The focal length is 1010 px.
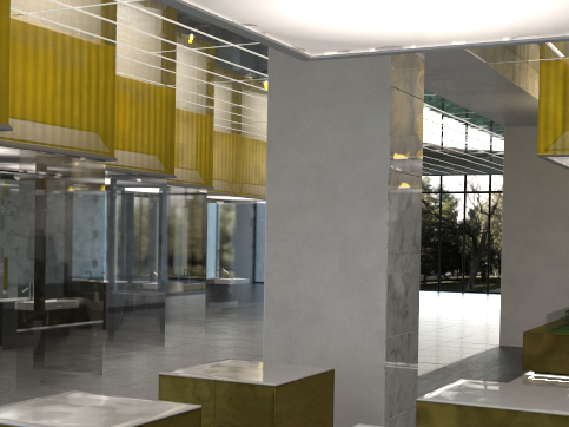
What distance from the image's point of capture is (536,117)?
2363 cm

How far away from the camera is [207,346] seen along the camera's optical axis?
23.1 m

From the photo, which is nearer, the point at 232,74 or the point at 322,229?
the point at 322,229

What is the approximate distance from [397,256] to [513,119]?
12.4m

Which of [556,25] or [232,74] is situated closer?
[556,25]

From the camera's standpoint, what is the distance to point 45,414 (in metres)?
7.40

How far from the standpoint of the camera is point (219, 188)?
31.9 metres

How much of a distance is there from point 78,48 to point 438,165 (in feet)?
102

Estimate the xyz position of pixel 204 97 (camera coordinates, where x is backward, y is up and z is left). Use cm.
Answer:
(-2440, 280, 196)

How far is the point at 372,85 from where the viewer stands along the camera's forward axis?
40.7 feet

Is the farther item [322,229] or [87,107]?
[87,107]

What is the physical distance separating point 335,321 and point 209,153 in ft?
52.2

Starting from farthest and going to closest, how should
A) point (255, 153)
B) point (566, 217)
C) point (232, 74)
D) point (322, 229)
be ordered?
1. point (255, 153)
2. point (566, 217)
3. point (232, 74)
4. point (322, 229)

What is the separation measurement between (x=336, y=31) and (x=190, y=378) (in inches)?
148

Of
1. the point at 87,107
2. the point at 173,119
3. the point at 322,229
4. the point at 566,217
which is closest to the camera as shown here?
the point at 322,229

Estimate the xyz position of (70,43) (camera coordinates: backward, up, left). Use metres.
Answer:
(-16.66, 2.85, 3.59)

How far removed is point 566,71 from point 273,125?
8.37 m

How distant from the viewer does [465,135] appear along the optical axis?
108 feet

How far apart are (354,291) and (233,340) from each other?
41.3 feet

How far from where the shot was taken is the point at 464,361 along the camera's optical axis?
21785mm

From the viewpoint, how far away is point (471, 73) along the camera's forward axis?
1759 centimetres

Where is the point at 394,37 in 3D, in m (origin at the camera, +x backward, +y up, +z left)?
(-8.28, 1.40, -0.86)

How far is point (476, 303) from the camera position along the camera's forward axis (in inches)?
1675
